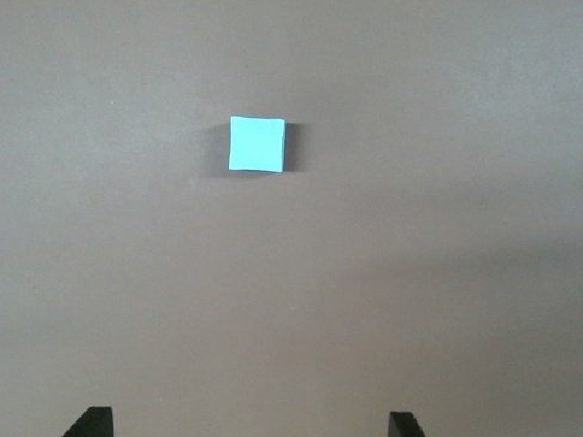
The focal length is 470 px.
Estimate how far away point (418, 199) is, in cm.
59.0
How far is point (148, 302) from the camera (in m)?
0.633
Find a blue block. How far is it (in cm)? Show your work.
Location: (257, 136)
Opposite edges: (231, 142), (283, 145)
Size in the image = √((283 − 231)² + (145 − 142)²) = 52 px
Actual size ≈ 5.9 cm
Distance = focal length × actual size / size in the image = 470 × 5.9 / 52 = 53.3 cm
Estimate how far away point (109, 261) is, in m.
0.623
